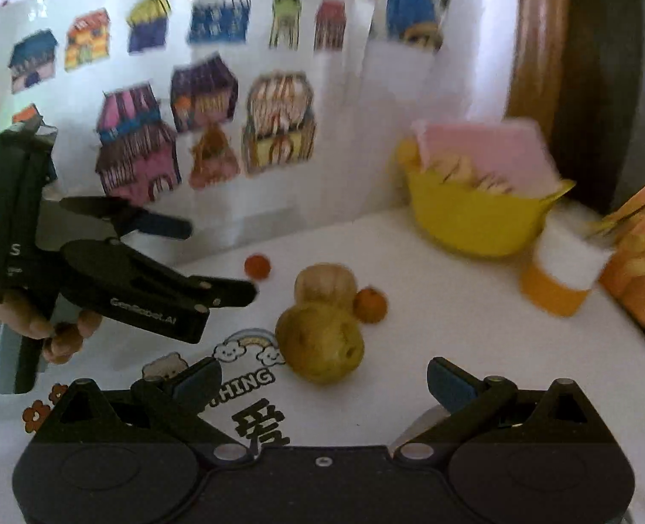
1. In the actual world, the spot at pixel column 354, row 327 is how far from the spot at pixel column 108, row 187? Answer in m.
0.238
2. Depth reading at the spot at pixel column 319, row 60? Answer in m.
0.276
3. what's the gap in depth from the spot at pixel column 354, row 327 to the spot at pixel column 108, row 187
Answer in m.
0.035
